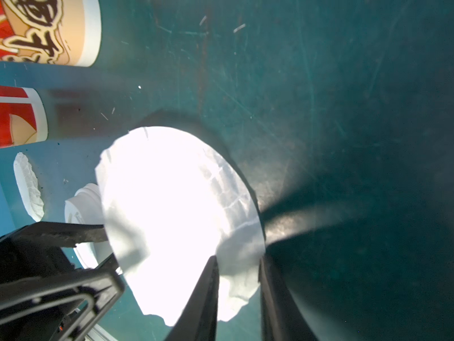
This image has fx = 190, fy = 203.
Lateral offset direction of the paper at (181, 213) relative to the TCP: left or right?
Left!
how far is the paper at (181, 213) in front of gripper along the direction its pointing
1.9 centimeters forward.
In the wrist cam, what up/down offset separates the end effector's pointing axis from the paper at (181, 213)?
Moving 1.7 centimeters up aligns it.
